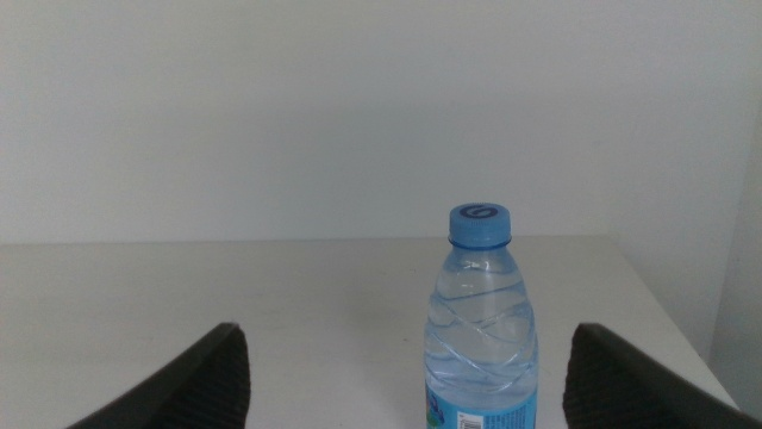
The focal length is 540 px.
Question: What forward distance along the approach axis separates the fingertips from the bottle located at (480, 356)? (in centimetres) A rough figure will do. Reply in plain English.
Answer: About 14 centimeters.

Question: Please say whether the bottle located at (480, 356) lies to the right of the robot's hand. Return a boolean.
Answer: true

